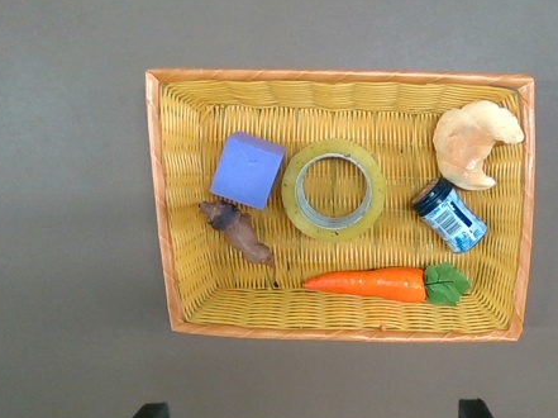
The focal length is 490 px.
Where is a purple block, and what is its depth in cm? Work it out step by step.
Position in the image: (251, 158)
Endpoints: (235, 202), (258, 138)
Size in the image = √((258 − 235)² + (202 − 138)²) = 68 px
Physical size ≈ 7.1 cm
Depth = focal length × physical size ÷ size in the image = 490 × 7.1 ÷ 68 = 51.2 cm
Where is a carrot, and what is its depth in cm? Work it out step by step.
Position in the image: (439, 284)
Endpoints: (317, 277), (468, 285)
Size in the image = √((468 − 317)² + (285 − 277)²) = 151 px
Physical size ≈ 17.6 cm
Depth = focal length × physical size ÷ size in the image = 490 × 17.6 ÷ 151 = 57.1 cm
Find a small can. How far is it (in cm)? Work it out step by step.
Position in the image: (439, 205)
Endpoints: (424, 188), (476, 243)
Size in the image = √((476 − 424)² + (243 − 188)²) = 76 px
Physical size ≈ 8.3 cm
Depth = focal length × physical size ÷ size in the image = 490 × 8.3 ÷ 76 = 53.5 cm
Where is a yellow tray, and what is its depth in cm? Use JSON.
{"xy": [220, 294], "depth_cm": 58.6}
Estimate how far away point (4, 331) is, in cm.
61.4
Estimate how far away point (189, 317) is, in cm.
54.8
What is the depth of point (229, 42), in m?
0.543
